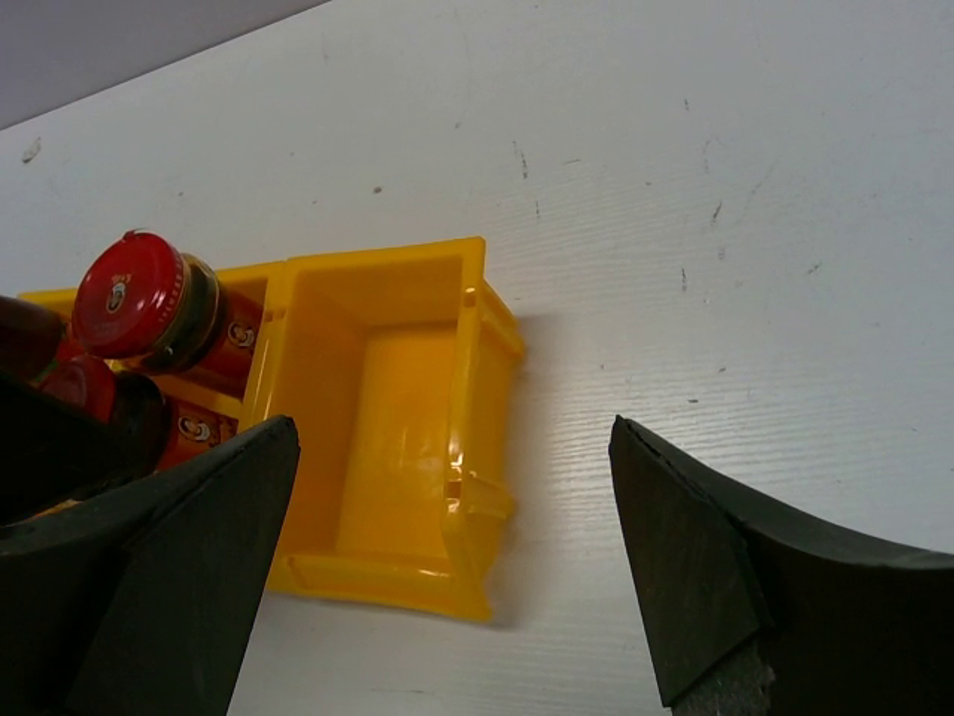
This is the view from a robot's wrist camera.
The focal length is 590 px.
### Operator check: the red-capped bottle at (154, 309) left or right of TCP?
left

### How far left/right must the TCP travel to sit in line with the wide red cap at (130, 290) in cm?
left: 16.1

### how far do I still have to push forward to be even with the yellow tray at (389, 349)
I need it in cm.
16.4

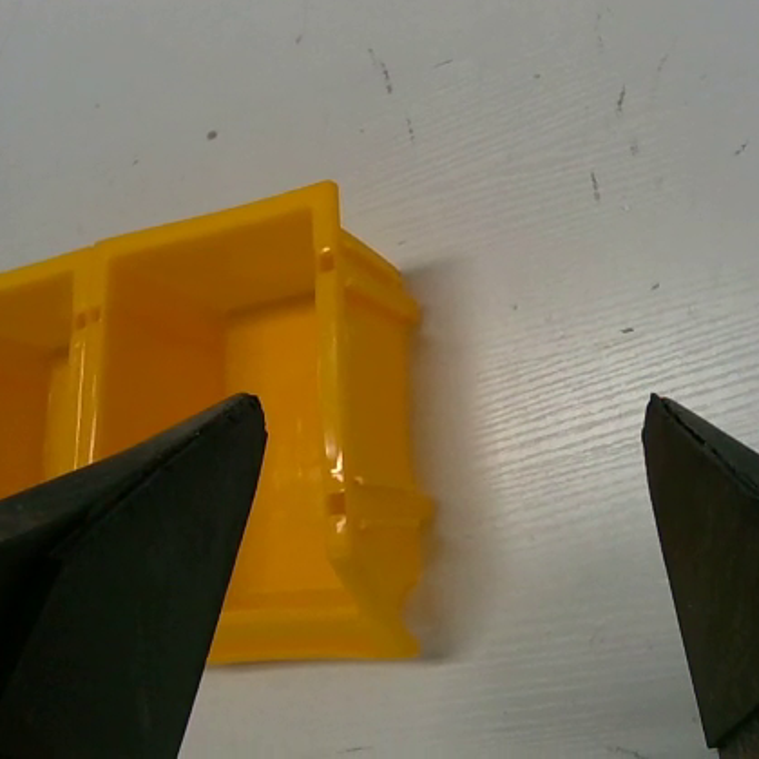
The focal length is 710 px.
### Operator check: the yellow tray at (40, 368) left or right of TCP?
left

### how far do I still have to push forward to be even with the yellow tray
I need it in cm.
15.1

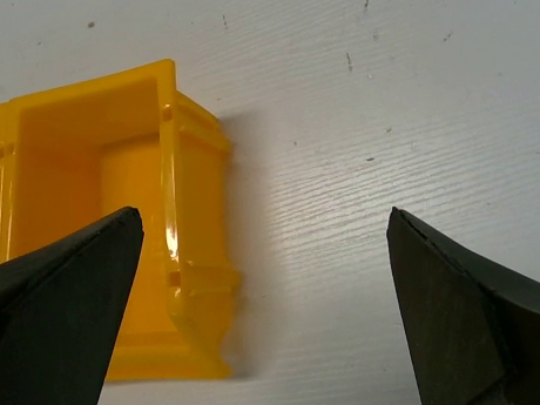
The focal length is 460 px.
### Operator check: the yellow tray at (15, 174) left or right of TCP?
left

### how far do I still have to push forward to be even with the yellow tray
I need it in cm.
9.1

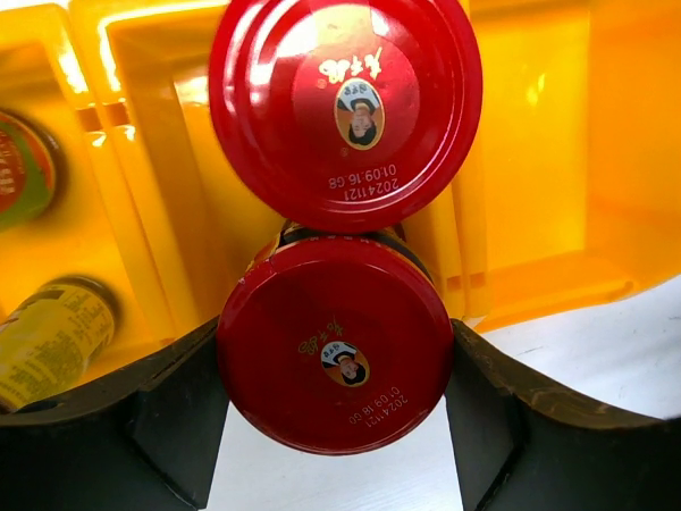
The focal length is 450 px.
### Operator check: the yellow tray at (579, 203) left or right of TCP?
right

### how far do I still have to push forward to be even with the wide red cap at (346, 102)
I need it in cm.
1.4

